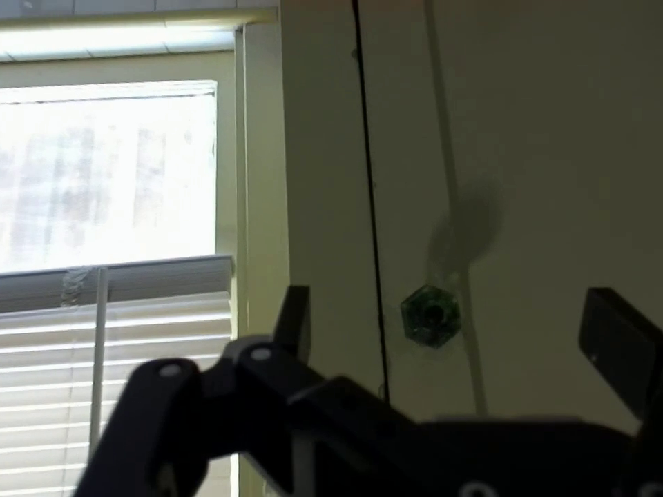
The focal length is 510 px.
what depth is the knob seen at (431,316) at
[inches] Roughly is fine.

9 inches

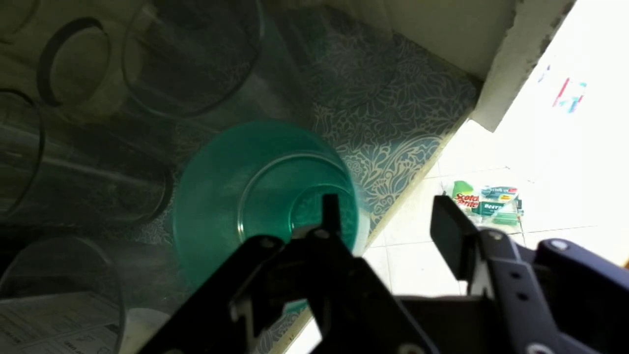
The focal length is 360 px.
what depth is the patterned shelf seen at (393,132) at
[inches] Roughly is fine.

11 inches

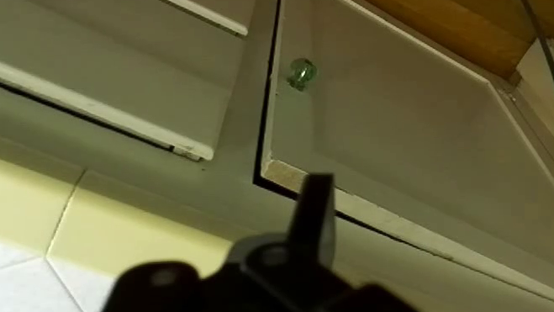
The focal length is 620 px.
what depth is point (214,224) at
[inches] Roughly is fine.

16 inches

